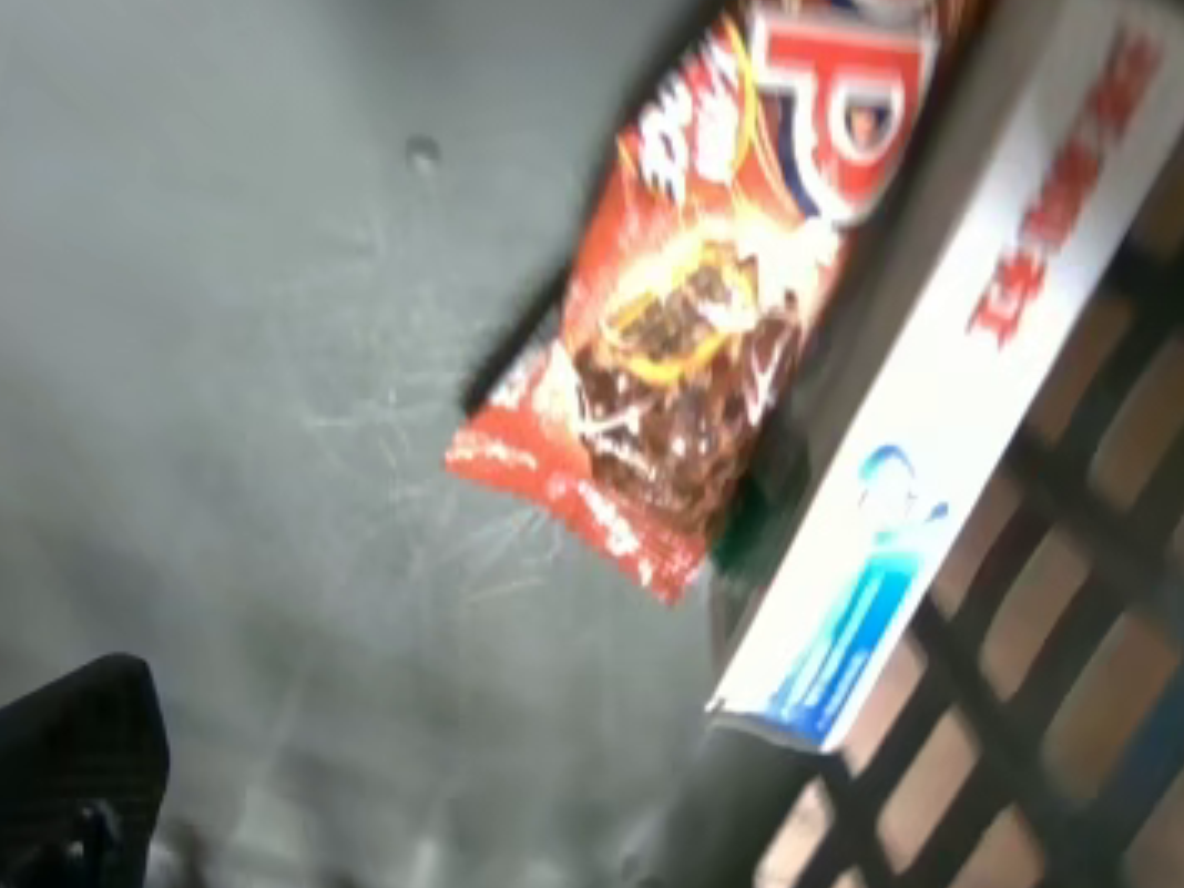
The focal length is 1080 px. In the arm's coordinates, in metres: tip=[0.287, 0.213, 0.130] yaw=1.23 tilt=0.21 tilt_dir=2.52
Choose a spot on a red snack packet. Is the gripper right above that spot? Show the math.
Red snack packet: at (723, 234)
Spot straight below the gripper: (642, 380)
Gap right in the picture ≈ 0.014 m
Gap up in the picture ≈ 0.027 m
Picture right, in the arm's axes = (cos(yaw), sin(yaw)) = (cos(1.23), sin(1.23)) = (0.334, 0.942)
Picture up, in the arm's axes = (-sin(yaw), cos(yaw)) = (-0.942, 0.334)
Move = gap right * picture right + gap up * picture up = 0.014 * (0.334, 0.942) + 0.027 * (-0.942, 0.334) = (-0.021, 0.022) m
New position = tip + move = (0.287, 0.213) + (-0.021, 0.022) = (0.266, 0.235) m
Distance to move = sqrt((-0.021)^2 + 0.022^2) = 0.030 m
Lined up (within 0.02 m)? 0.030 >= 0.02, so no
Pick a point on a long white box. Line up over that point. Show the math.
Long white box: at (989, 334)
Spot straight below the gripper: (642, 380)
Gap right in the picture ≈ 0.050 m
Gap up in the picture ≈ 0.018 m
Picture right, in the arm's axes = (cos(yaw), sin(yaw)) = (cos(1.23), sin(1.23)) = (0.334, 0.942)
Picture up, in the arm's axes = (-sin(yaw), cos(yaw)) = (-0.942, 0.334)
Move = gap right * picture right + gap up * picture up = 0.050 * (0.334, 0.942) + 0.018 * (-0.942, 0.334) = (0.000, 0.053) m
New position = tip + move = (0.287, 0.213) + (0.000, 0.053) = (0.287, 0.266) m
Distance to move = sqrt(0.000^2 + 0.053^2) = 0.053 m
Lined up before moving (within 0.02 m)? 0.053 >= 0.02, so no
